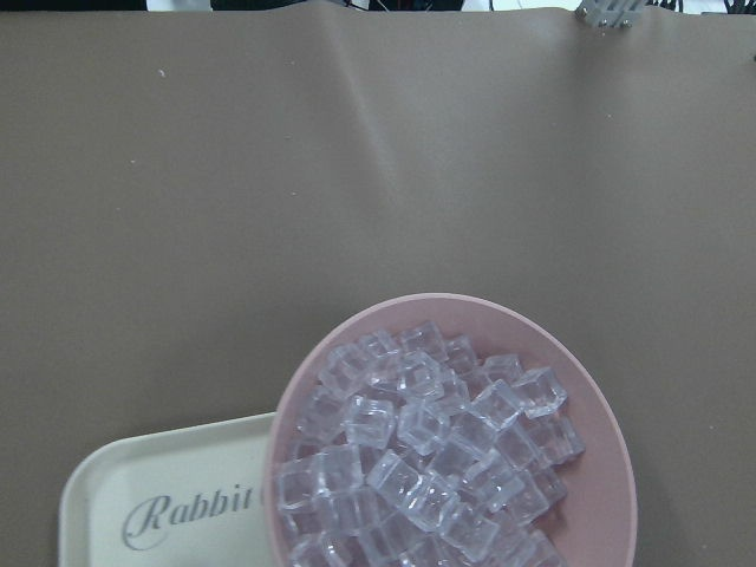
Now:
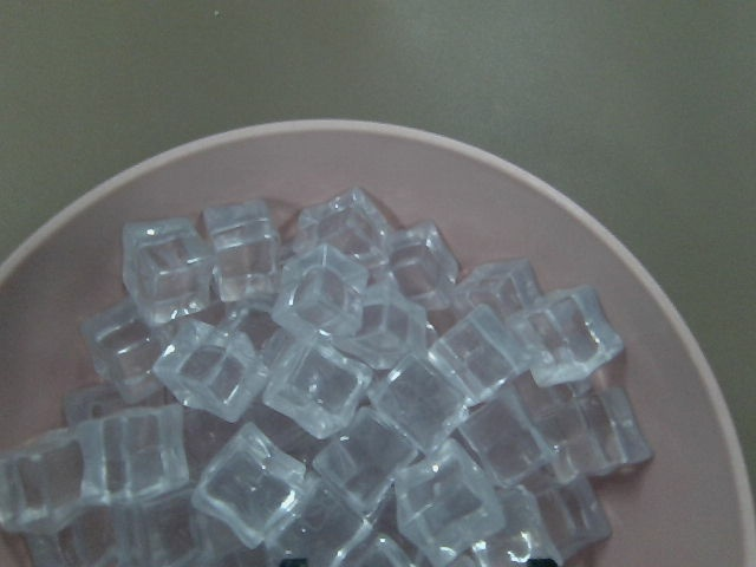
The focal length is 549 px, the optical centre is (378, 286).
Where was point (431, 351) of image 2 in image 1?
[473, 404]
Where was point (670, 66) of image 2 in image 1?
[562, 225]
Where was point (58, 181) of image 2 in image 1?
[208, 309]
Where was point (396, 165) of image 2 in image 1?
[453, 310]
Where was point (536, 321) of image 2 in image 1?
[526, 386]
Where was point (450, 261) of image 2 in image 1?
[475, 356]
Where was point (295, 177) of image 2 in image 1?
[403, 317]
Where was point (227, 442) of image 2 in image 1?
[379, 460]
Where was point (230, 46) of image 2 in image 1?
[304, 216]
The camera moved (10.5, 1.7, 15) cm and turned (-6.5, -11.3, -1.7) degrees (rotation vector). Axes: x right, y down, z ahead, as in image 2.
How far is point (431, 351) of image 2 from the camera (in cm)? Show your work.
Same point in image 1: (473, 404)
Lens distortion: small
Corrected for the turn = (473, 404) rotated by (6.5, 11.3, 1.7) degrees = (584, 349)
Parallax in x = 584 − 431 = 153 px
Pixels from centre = 584 − 378 = 206 px
Depth = (focal length × move right − pixels from centre × move ahead) / parallax = (549 × 10.5 − 206 × 15) / 153 = (5764.5 − 3090) / 153 = 2674.5 / 153 = 17.5 cm
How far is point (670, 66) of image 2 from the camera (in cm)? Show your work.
Same point in image 1: (562, 225)
Lens distortion: small
Corrected for the turn = (562, 225) rotated by (6.5, 11.3, 1.7) degrees = (701, 160)
Parallax in y = 160 − 66 = 94 px
Pixels from centre = 160 − 286 = -126 px
Depth = (focal length × move down − pixels from centre × move ahead) / parallax = (549 × 1.7 − (-126) × 15) / 94 = (933.3 − (-1890)) / 94 = 2823.3 / 94 = 30.0 cm
